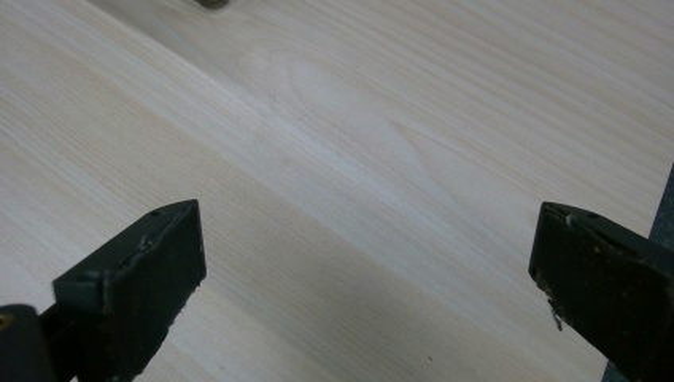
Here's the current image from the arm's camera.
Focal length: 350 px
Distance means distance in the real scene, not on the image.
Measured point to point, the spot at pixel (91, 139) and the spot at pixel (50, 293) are 7.6 cm apart.
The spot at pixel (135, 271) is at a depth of 6.6 cm.
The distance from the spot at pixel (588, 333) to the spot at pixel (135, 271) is 9.3 cm.
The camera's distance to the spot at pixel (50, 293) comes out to 15.2 cm.
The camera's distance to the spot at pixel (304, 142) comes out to 18.4 cm.
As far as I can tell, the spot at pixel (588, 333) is 7.2 cm from the camera.
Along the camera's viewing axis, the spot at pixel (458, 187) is 18.2 cm out.
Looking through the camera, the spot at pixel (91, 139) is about 17.7 cm away.
